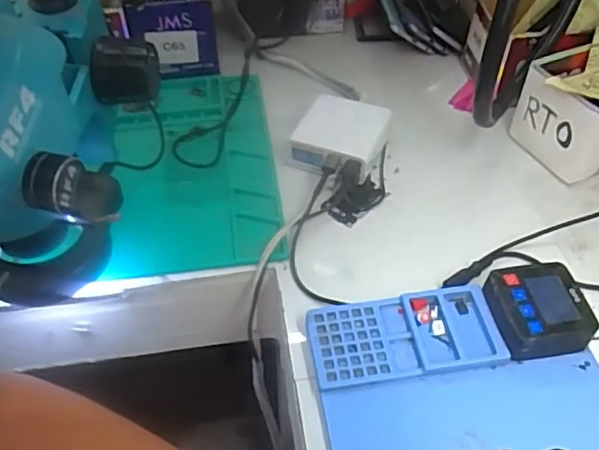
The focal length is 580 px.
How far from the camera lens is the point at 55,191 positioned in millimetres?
308

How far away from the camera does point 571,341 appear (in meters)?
0.447

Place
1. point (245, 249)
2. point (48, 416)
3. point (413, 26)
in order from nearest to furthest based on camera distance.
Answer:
point (48, 416)
point (245, 249)
point (413, 26)

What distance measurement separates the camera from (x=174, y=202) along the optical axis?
59.1cm

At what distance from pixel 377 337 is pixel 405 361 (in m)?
0.028

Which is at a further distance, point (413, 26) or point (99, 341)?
point (413, 26)

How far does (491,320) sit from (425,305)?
0.054 m

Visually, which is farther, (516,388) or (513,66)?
(513,66)

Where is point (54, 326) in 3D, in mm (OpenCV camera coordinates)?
(-229, 95, 540)

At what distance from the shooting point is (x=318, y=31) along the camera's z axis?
79.0cm

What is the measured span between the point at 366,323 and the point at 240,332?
162mm

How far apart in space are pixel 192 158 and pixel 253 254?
0.508 ft

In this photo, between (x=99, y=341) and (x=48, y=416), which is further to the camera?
(x=99, y=341)

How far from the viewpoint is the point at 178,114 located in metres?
0.673

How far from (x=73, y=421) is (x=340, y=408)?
18.6cm

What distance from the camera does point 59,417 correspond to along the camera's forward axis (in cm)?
36.4

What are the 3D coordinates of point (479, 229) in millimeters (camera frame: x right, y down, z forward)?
(170, 4, 548)

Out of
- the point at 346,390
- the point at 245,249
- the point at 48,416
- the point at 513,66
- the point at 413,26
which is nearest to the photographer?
the point at 48,416

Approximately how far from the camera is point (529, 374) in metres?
0.447

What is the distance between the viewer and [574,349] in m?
0.454

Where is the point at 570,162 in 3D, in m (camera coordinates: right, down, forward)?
(0.273, -0.063, 0.582)

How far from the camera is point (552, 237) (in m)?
0.541

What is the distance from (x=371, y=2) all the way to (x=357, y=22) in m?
0.032
